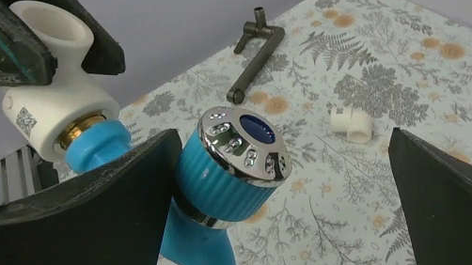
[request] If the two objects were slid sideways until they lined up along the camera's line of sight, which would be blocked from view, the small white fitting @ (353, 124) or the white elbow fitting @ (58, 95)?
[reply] the small white fitting
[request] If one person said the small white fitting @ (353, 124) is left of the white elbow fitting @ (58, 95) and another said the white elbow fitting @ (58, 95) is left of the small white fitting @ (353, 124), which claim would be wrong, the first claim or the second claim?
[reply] the first claim
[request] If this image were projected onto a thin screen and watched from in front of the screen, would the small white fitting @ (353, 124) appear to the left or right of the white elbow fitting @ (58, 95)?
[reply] right
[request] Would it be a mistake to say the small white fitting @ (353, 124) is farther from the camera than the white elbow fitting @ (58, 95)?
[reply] no
